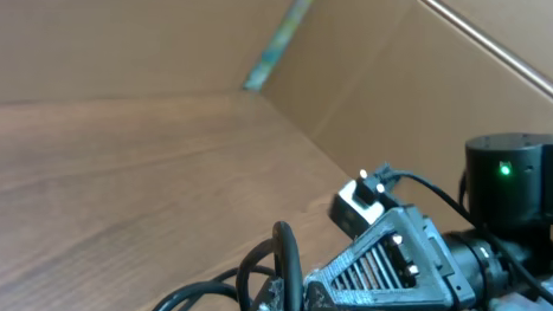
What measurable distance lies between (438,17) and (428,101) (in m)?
0.179

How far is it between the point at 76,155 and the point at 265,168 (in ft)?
1.174

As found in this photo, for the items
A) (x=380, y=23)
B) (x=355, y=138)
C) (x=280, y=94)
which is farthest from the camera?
(x=280, y=94)

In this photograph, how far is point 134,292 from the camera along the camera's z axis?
466mm

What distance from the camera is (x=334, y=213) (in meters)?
0.330

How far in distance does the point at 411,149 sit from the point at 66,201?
2.293 feet

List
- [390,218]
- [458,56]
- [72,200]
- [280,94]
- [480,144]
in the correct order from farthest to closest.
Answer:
[280,94]
[458,56]
[72,200]
[480,144]
[390,218]

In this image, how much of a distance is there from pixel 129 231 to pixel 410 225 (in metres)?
0.411

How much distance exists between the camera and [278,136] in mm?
953

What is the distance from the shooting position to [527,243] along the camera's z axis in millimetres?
272

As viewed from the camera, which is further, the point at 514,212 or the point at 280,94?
the point at 280,94

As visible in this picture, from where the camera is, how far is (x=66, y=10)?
0.555 meters

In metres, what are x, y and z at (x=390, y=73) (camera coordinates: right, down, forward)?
(0.265, -0.189, 0.881)

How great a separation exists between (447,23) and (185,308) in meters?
0.738

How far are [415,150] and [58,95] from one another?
2.364ft

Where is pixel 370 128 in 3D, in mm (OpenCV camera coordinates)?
(230, -66, 930)

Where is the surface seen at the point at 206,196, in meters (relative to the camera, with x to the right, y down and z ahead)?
(-0.116, 0.070, 0.658)

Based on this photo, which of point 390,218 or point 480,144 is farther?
point 480,144

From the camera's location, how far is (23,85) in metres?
0.589

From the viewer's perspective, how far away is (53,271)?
0.440m

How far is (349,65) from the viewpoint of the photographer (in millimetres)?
931

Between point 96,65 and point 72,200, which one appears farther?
point 96,65

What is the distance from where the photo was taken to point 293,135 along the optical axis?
99.5cm
